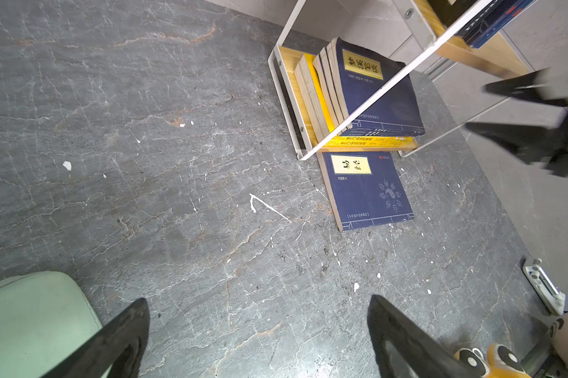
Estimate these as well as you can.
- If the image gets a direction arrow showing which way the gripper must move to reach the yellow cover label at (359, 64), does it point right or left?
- Right
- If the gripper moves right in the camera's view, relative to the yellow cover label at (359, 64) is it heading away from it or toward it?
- Toward it
